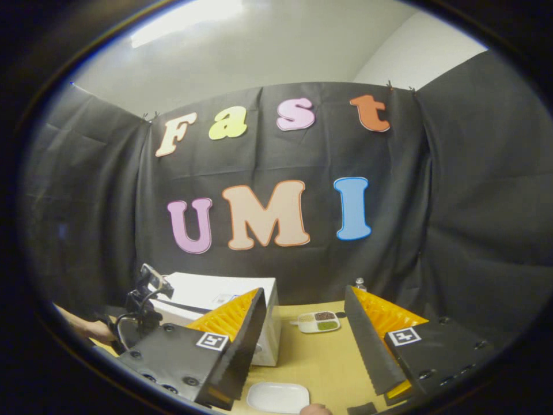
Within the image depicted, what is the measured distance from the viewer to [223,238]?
829mm

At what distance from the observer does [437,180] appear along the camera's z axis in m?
0.59

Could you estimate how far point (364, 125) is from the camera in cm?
73.4

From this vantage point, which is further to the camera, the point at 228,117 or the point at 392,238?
the point at 228,117

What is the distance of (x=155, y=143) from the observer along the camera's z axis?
3.070ft

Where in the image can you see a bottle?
[359, 283]

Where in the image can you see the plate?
(277,396)

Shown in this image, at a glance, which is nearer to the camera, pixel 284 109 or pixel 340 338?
pixel 340 338

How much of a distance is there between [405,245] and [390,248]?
82 mm

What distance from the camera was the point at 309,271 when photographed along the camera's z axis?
2.491 feet

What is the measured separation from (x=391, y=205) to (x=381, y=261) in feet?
0.97

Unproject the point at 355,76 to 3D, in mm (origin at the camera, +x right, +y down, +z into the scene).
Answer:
(868, -1825, 1533)

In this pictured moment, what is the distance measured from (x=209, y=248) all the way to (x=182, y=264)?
0.23 m

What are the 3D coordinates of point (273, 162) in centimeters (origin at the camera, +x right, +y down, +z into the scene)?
(-1.8, -23.3, 81.6)

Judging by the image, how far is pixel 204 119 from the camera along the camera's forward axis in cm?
90.7

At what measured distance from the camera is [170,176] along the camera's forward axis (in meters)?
0.90

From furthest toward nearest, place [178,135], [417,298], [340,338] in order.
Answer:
[178,135]
[417,298]
[340,338]

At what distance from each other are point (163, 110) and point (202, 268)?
4.624ft

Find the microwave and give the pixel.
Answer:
[203,288]

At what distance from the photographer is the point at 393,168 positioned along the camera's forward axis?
705 mm
